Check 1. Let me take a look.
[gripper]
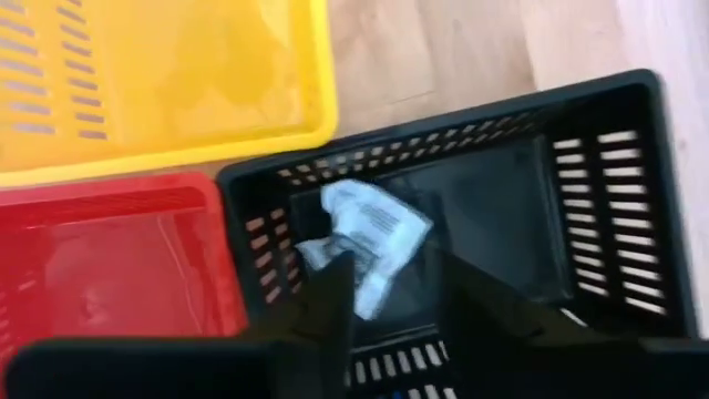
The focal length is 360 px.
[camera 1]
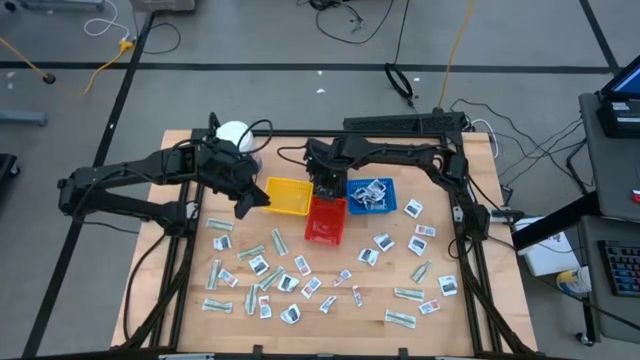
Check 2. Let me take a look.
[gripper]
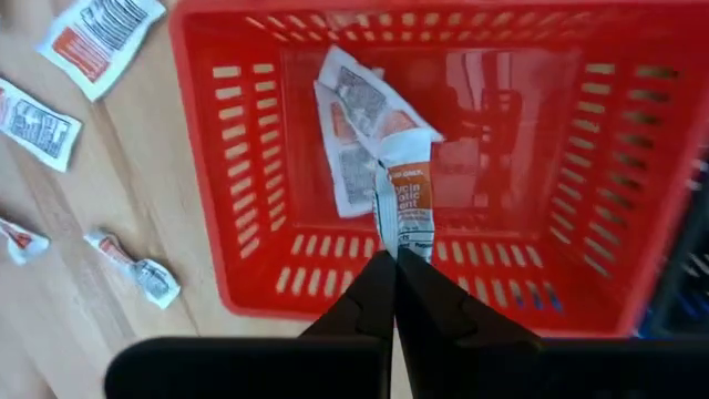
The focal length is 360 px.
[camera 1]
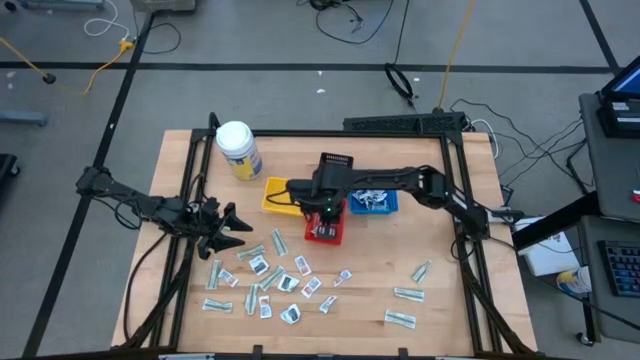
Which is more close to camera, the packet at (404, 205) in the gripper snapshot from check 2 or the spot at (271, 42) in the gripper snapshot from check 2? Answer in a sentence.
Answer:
The packet at (404, 205) in the gripper snapshot from check 2 is the nearer one.
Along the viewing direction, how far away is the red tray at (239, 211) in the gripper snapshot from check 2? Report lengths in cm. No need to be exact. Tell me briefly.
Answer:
Depth: 14 cm.
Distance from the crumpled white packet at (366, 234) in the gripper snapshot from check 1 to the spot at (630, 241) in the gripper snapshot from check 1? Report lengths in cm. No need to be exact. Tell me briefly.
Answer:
Close to 11 cm.
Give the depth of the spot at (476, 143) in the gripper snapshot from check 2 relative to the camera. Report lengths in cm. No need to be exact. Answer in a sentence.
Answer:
I'd say 16 cm.
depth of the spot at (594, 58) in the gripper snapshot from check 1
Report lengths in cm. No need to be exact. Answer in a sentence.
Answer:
Its depth is about 17 cm.
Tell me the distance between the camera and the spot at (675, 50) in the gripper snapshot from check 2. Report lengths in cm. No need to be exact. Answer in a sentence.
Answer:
Its depth is about 10 cm.
